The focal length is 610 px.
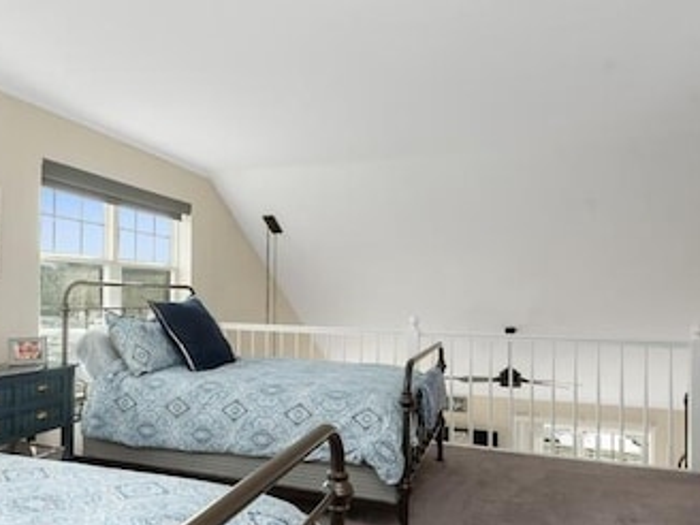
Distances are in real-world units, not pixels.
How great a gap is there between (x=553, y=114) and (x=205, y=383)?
269 cm

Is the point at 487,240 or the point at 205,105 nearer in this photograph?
the point at 205,105

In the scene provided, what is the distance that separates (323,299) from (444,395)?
9.14 ft

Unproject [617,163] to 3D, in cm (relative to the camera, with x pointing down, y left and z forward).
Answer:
(-71, -194, 485)

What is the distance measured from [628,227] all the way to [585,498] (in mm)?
2486

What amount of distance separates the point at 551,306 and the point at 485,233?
3.49 ft

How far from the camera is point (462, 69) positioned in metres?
3.30

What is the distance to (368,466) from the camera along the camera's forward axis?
3.00m

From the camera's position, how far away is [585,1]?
2613 millimetres

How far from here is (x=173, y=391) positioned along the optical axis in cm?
331

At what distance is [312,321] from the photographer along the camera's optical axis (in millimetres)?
7045

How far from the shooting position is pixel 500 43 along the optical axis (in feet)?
9.83

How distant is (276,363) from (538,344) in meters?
3.41

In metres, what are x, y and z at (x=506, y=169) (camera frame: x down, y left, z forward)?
(-0.72, -1.20, 5.08)

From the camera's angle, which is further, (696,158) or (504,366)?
(504,366)

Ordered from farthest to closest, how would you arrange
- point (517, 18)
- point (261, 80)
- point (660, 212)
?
point (660, 212), point (261, 80), point (517, 18)

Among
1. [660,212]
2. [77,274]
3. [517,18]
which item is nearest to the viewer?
[517,18]

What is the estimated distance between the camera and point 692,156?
4.67 metres

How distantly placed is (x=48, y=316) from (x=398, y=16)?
9.34 ft

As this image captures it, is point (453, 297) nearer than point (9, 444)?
No

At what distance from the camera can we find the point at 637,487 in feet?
12.8

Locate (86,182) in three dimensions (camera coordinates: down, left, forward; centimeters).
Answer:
(-54, 181, 401)

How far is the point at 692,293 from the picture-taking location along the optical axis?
563 cm
